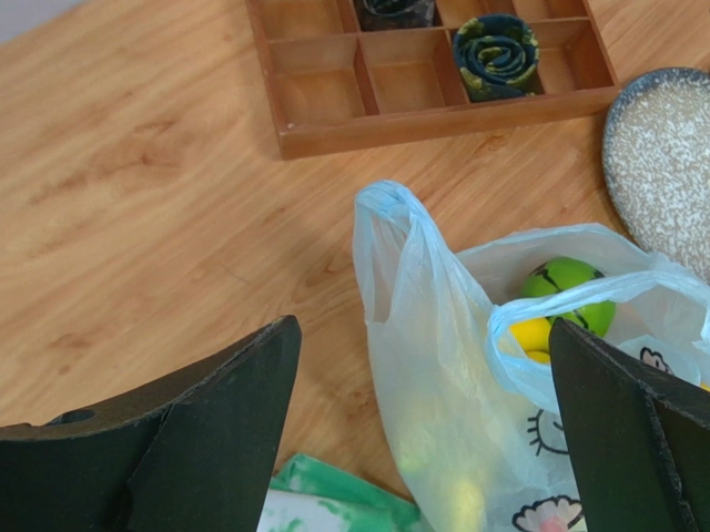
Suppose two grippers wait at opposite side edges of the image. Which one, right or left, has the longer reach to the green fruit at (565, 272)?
Left.

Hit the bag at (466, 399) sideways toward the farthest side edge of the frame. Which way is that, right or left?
Left.

